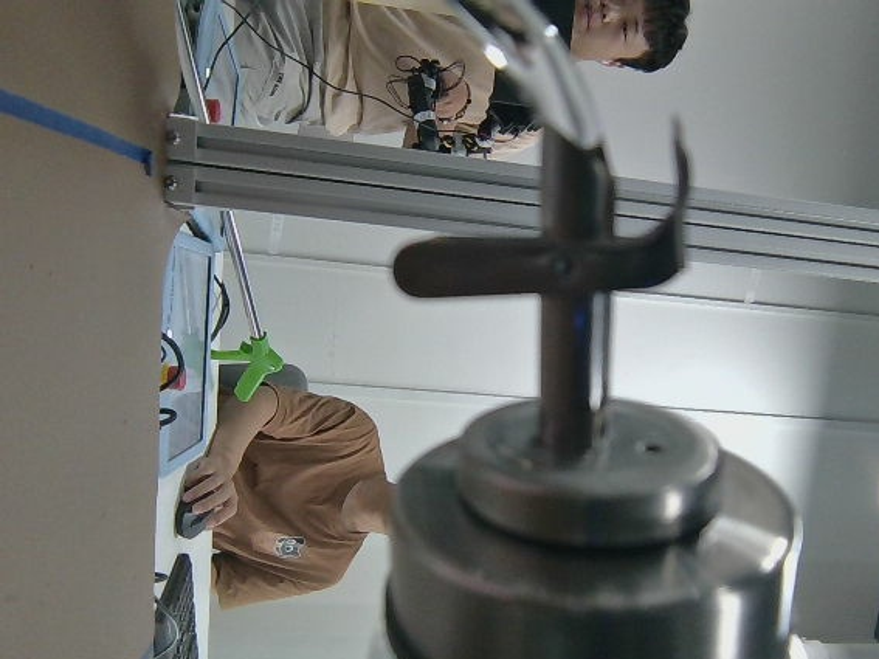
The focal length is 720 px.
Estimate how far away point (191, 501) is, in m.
1.08
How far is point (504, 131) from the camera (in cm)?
124.3
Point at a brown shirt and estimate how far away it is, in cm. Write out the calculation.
Pixel: (284, 546)
Opposite edges: (265, 599), (339, 399)
Apparent size = sqrt((339 - 265)**2 + (599 - 399)**2) = 213 px
True size ~ 49.0 cm
Depth = focal length * true size / apparent size = 720 * 49.0 / 213 = 165.6 cm
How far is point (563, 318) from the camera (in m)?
0.17
